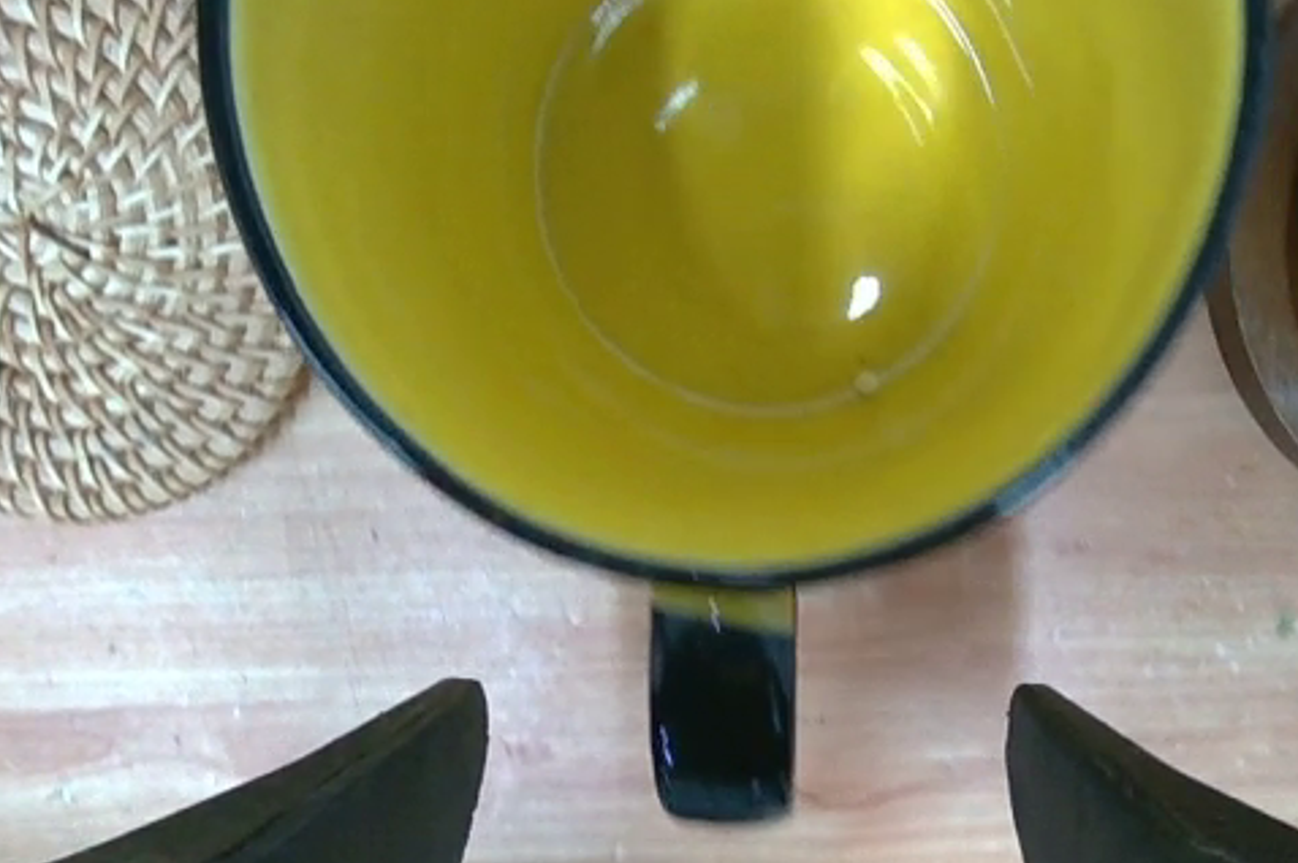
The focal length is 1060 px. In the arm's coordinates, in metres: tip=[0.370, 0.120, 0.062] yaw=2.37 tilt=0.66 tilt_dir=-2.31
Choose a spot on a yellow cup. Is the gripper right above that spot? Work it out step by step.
Yellow cup: at (745, 232)
Spot straight below the gripper: (742, 712)
Error right in the image: about -0.001 m
Error up in the image: about 0.069 m
Image right, in the arm's axes = (cos(yaw), sin(yaw)) = (cos(2.37), sin(2.37)) = (-0.717, 0.697)
Image up, in the arm's axes = (-sin(yaw), cos(yaw)) = (-0.697, -0.717)
Move = error right * image right + error up * image up = -0.001 * (-0.717, 0.697) + 0.069 * (-0.697, -0.717) = (-0.047, -0.050) m
Goal = tip + move = (0.370, 0.120) + (-0.047, -0.050) = (0.323, 0.070) m
Distance to move = sqrt((-0.047)^2 + (-0.050)^2) = 0.069 m
Lined up (within 0.02 m)? 0.069 >= 0.02, so no
